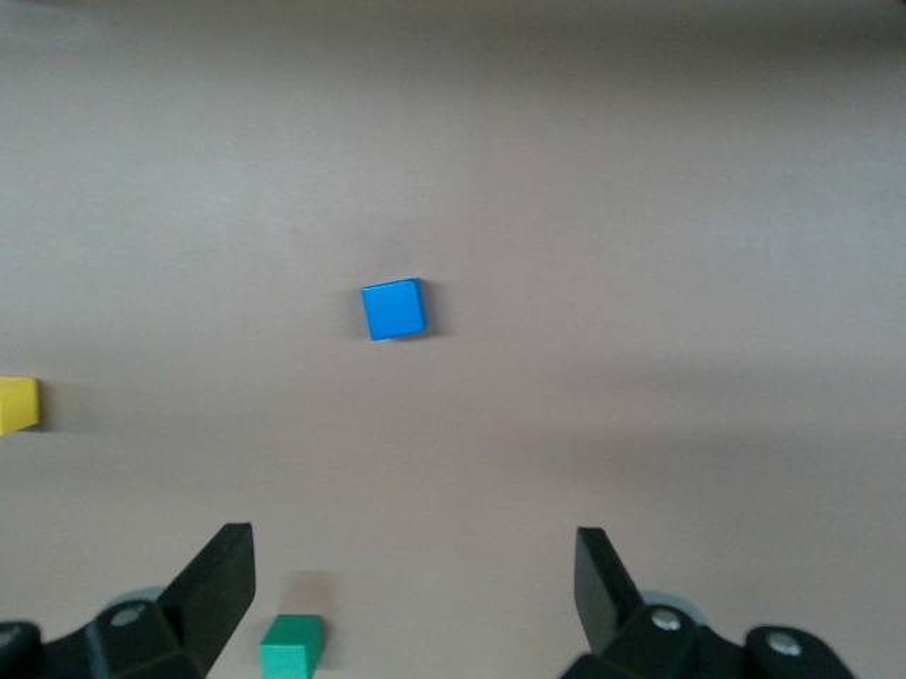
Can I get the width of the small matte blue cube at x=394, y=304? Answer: 5.4 centimeters
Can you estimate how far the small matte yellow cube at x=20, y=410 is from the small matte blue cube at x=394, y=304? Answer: 41.2 centimeters
